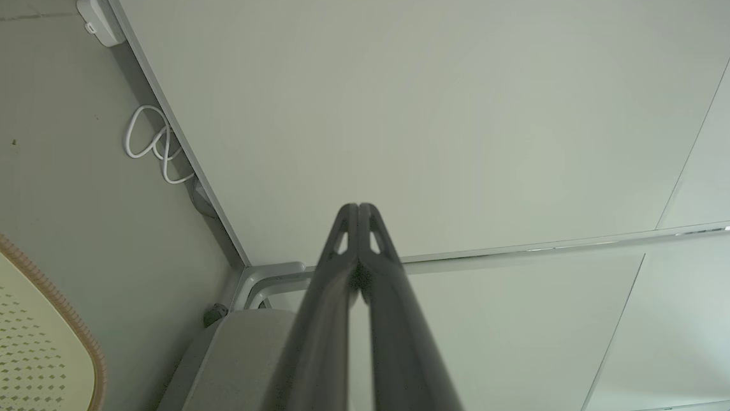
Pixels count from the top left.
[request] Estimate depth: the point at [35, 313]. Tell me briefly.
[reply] 34.2 cm from the camera.
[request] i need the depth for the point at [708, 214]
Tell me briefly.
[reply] 78.1 cm from the camera.
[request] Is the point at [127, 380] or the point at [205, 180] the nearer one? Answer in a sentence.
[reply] That would be the point at [127, 380].
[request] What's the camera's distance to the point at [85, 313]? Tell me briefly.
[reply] 51.8 cm, roughly.
